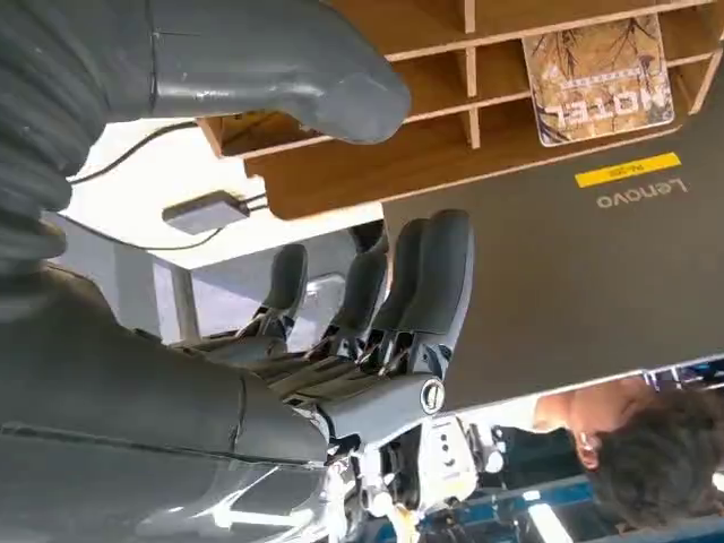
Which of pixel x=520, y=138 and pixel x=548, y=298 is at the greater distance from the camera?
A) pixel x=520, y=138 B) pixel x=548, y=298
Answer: B
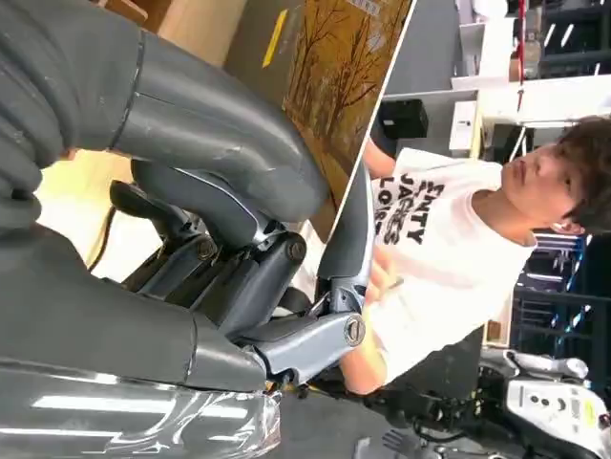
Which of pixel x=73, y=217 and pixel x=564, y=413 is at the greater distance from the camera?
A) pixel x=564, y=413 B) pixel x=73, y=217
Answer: A
